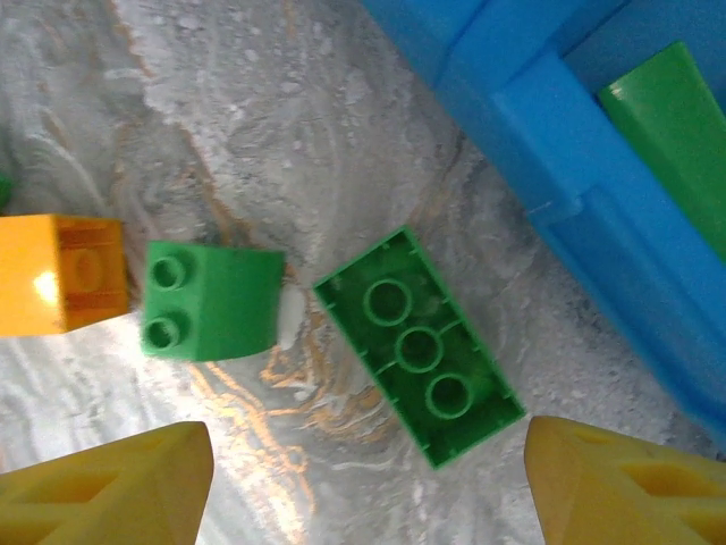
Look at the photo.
Is the green brick at (389, 301) to the right of the orange lego at (61, 261) or to the left of it, in the image? Right.
Which way in the image should the gripper move, vertically, to close in on the orange lego at (61, 261)? Reply with up or down. Up.
